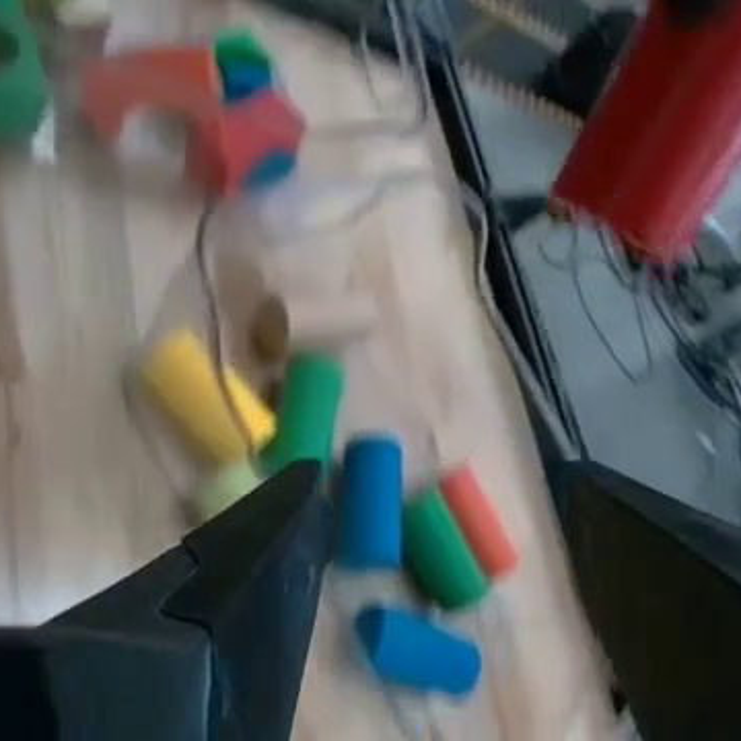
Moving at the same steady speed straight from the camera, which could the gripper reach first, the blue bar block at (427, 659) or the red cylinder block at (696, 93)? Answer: The red cylinder block
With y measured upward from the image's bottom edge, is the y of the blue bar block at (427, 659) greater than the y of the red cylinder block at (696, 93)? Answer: No
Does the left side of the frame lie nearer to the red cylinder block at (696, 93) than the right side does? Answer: No
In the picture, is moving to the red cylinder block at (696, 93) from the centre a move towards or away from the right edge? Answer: Towards
